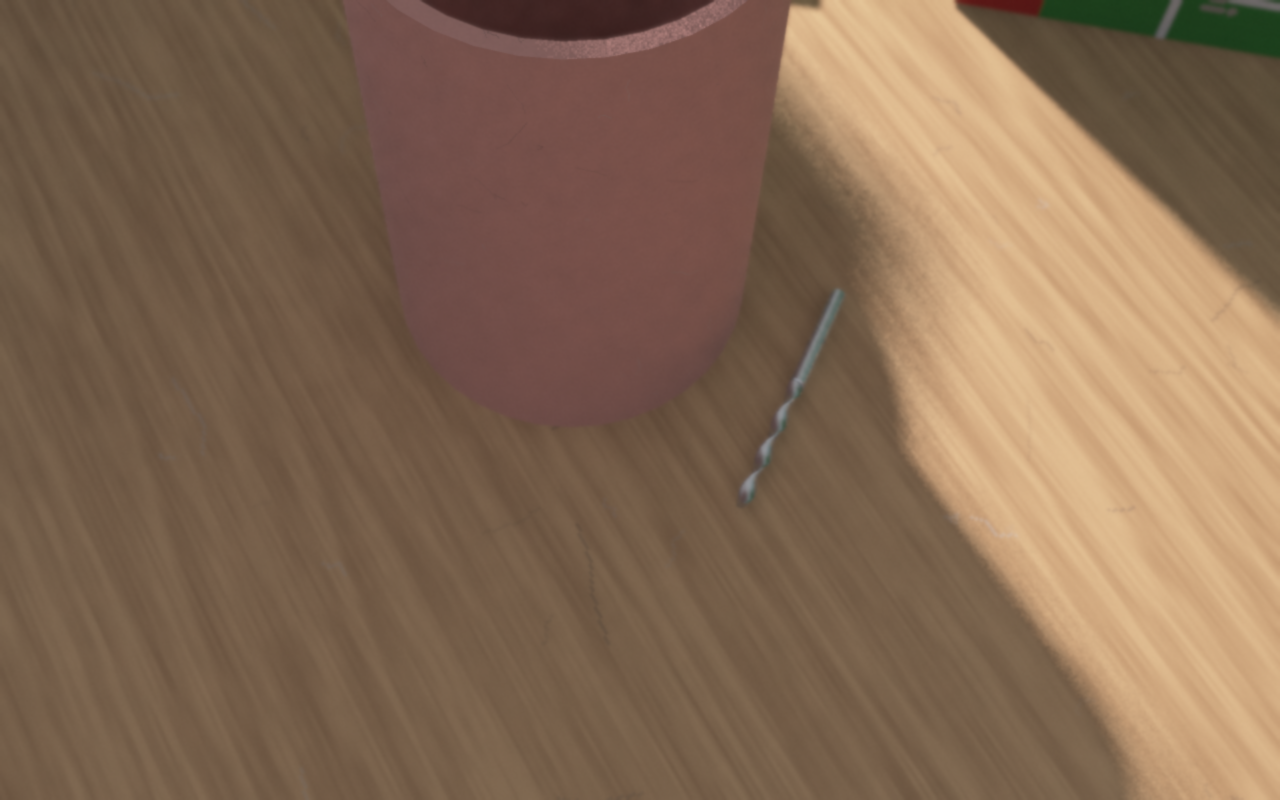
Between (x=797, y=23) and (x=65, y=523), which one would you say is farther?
(x=797, y=23)

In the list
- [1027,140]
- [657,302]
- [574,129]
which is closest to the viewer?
[574,129]

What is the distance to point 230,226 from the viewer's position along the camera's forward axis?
31.3 centimetres

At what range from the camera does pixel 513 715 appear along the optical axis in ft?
0.88

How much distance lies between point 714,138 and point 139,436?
0.13 meters

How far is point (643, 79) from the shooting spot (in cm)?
21.0

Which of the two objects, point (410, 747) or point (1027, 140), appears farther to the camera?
point (1027, 140)

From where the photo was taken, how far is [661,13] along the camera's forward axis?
283 mm

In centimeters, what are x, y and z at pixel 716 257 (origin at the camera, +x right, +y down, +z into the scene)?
(1.3, -2.4, 26.4)

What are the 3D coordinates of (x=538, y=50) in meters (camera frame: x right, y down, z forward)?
(-0.013, -0.045, 0.204)

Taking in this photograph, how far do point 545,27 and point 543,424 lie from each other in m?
0.07

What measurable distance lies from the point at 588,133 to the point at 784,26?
3.7cm

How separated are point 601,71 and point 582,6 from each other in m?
0.09

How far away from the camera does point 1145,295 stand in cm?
31.2

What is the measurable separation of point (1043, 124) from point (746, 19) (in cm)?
13.8

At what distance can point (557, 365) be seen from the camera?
274mm

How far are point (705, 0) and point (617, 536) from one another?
9.5 centimetres

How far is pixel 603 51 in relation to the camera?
8.06 inches

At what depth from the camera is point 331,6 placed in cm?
34.1

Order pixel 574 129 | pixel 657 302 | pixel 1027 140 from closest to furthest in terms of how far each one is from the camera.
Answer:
1. pixel 574 129
2. pixel 657 302
3. pixel 1027 140

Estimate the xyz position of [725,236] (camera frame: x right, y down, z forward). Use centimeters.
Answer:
(1.4, -2.7, 26.1)

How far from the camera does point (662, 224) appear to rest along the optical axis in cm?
24.3

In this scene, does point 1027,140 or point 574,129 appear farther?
point 1027,140
